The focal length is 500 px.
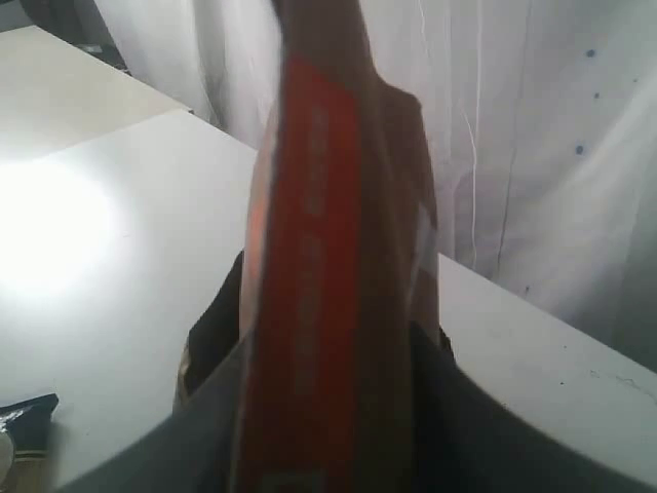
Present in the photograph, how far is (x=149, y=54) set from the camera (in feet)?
4.621

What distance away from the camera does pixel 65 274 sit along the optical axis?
682 millimetres

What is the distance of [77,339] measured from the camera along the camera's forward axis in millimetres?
585

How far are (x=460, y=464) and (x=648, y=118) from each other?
474 millimetres

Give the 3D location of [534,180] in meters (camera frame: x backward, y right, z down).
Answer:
(-0.580, 0.236, -0.052)

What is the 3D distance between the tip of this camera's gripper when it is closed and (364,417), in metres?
0.042

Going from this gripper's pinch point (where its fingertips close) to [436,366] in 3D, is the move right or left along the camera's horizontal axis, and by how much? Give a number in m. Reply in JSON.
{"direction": "right", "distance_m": 0.021}

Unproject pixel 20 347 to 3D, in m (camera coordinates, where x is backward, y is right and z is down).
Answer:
(-0.583, -0.350, 0.139)

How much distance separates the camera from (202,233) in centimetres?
72.6

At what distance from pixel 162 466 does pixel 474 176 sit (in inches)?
24.87

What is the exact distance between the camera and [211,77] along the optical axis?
1.138 metres

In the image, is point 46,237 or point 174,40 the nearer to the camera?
point 46,237

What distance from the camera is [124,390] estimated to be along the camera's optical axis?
522 millimetres

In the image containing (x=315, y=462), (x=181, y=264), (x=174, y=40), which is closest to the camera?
(x=315, y=462)

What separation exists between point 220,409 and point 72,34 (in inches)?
88.23

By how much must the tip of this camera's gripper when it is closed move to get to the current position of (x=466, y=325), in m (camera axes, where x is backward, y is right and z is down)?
(-0.427, 0.151, 0.075)

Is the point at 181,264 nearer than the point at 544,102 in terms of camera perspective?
No

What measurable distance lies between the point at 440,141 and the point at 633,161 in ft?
0.791

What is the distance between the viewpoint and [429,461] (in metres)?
0.089

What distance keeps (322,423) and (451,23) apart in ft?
1.896

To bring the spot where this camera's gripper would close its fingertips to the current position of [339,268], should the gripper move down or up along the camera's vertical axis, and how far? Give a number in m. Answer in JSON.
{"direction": "up", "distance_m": 0.025}

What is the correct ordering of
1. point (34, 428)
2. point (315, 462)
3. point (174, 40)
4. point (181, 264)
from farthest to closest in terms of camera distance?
point (174, 40)
point (181, 264)
point (34, 428)
point (315, 462)

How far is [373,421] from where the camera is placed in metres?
0.080

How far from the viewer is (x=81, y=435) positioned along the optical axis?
48.3 centimetres

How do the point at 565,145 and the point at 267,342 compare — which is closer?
the point at 267,342

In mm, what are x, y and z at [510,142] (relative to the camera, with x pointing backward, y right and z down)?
(-582, 210, -95)

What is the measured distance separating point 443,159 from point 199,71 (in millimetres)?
724
